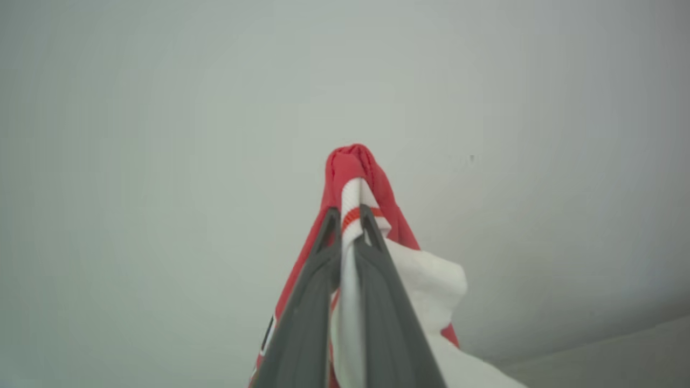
nearest pick (the surface at (x=221, y=375), the surface at (x=423, y=29)): The surface at (x=423, y=29)
direct distance the surface at (x=550, y=167)–the surface at (x=65, y=46): 71.3 cm
point-to-point distance the surface at (x=221, y=375)–the surface at (x=491, y=162): 57.5 cm
the surface at (x=65, y=46) depth (from camera): 34.0 cm
the surface at (x=491, y=162) camera depth: 35.8 cm
the surface at (x=522, y=272) depth: 40.0 cm
